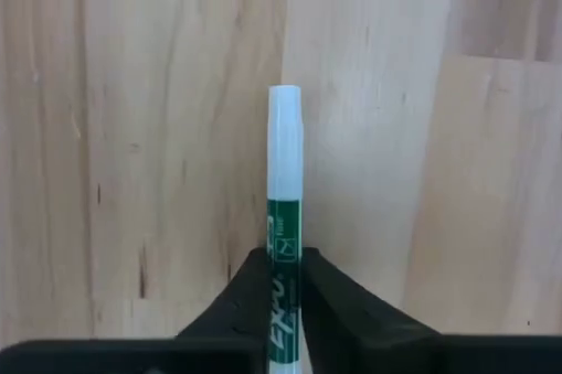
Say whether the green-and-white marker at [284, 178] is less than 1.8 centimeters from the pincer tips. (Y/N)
N
